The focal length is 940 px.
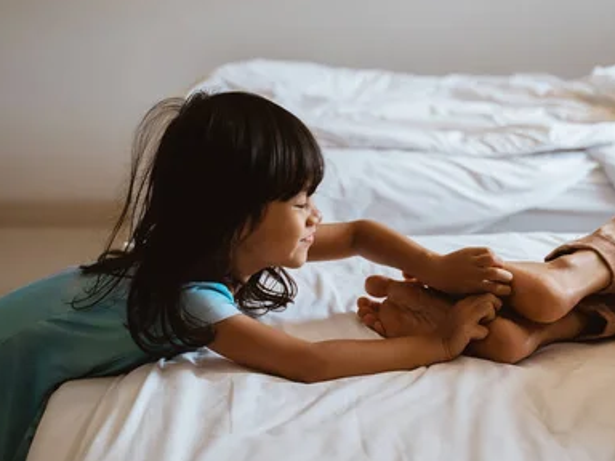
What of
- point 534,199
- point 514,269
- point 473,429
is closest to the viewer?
point 473,429

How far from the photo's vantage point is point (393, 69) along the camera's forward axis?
284cm

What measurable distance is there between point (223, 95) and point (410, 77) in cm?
137

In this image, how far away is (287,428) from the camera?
0.98 metres

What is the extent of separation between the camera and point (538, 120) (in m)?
2.06

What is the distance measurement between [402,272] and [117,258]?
1.33ft

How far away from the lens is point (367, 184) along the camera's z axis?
186 cm

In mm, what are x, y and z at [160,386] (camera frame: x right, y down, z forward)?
(-162, 173, 1063)

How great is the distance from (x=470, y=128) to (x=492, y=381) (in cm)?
107

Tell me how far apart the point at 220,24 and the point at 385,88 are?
0.67 m

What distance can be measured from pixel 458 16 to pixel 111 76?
1046mm

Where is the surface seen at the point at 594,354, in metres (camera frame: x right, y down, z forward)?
(0.36, 0.15, 1.16)

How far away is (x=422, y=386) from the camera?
1.06 metres

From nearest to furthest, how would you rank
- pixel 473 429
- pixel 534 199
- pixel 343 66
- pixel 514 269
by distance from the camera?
pixel 473 429
pixel 514 269
pixel 534 199
pixel 343 66

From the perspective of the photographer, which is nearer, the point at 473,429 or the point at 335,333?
the point at 473,429

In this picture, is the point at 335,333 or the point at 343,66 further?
the point at 343,66

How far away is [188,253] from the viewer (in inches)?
44.2

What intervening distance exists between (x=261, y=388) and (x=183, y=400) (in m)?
0.09

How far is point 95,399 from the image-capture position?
107 cm

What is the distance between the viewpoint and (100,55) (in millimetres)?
2782

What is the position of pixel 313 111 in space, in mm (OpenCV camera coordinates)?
(13, -266, 2098)

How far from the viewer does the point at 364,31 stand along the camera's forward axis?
2797 mm

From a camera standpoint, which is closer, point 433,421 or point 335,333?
point 433,421
